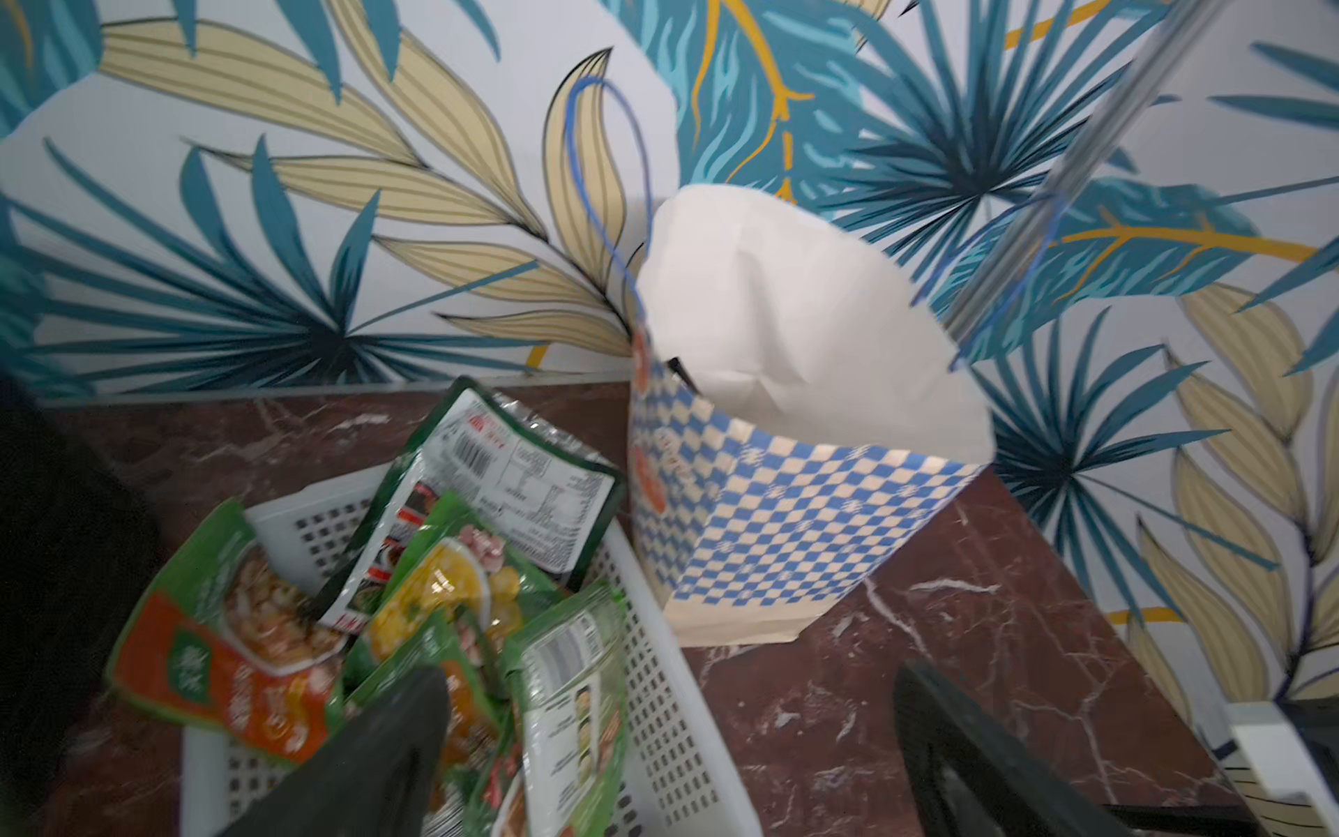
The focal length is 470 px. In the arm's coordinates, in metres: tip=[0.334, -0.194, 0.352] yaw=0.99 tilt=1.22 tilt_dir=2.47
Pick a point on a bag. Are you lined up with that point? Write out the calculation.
Bag: pixel (784, 521)
Going straight down, the gripper lands at: (563, 801)
Offset right in the image ≈ 0.112 m
Offset up in the image ≈ 0.128 m
Image right, in the arm's axes = (cos(yaw), sin(yaw)) = (cos(0.99), sin(0.99)) = (0.549, 0.836)
Image up, in the arm's axes = (-sin(yaw), cos(yaw)) = (-0.836, 0.549)
Move = offset right × image right + offset up × image up = 0.112 × (0.549, 0.836) + 0.128 × (-0.836, 0.549) = (-0.046, 0.164) m
Target = tip + move = (0.334, -0.194) + (-0.046, 0.164) = (0.288, -0.030) m
Length of the move = √((-0.046)² + 0.164²) = 0.170 m
Lined up (within 0.02 m)? 0.170 ≥ 0.02, so no
